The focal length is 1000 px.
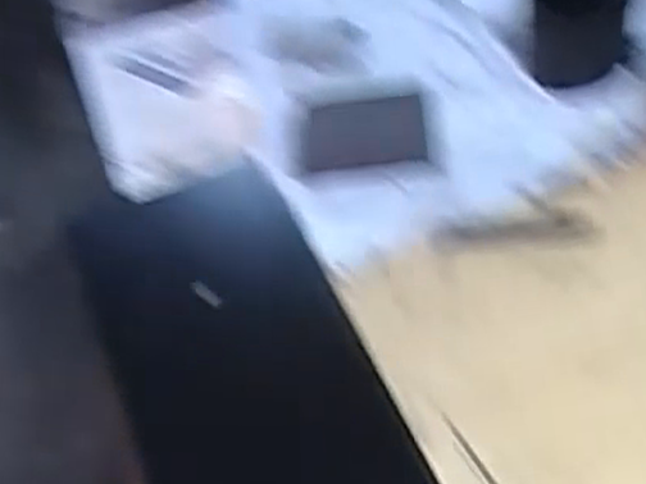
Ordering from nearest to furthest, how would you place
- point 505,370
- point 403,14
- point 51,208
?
point 505,370
point 403,14
point 51,208

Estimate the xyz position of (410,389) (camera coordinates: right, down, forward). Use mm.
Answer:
(50, 84, 566)

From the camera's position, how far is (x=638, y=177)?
2.186 ft

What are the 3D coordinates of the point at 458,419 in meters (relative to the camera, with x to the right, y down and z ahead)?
(0.076, 0.099, 0.554)

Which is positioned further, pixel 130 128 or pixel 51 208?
pixel 51 208

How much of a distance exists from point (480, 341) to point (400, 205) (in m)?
0.15

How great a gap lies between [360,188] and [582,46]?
0.22 m

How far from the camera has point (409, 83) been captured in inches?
29.27

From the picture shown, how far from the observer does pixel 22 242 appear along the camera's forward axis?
1996mm

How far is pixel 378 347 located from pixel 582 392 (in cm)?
11.9

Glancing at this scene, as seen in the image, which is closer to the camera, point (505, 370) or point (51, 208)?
point (505, 370)

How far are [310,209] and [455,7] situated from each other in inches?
10.51

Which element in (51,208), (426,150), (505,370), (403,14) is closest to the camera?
(505,370)

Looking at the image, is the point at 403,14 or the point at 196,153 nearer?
the point at 196,153

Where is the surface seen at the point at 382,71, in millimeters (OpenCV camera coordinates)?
(46, -132, 765)

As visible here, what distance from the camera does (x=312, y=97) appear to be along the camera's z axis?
77.3cm

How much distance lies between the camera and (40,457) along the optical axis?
1.61 metres

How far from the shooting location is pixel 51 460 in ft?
5.25

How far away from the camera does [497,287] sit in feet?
1.98

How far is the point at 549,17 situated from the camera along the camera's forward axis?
2.505ft

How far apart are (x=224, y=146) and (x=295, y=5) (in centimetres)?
22.4

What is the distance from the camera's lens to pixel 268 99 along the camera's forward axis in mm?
798

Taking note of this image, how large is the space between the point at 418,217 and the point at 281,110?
0.15 m
